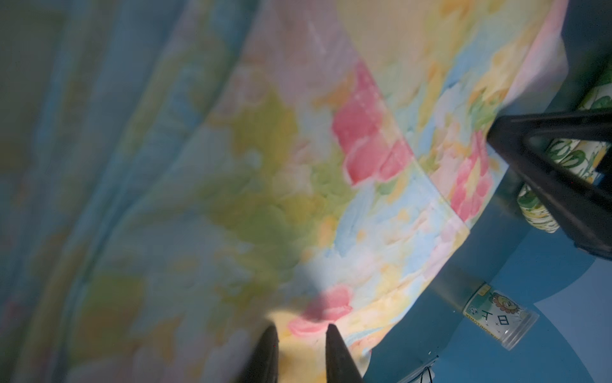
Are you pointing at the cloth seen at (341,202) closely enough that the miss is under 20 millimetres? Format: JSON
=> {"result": false}
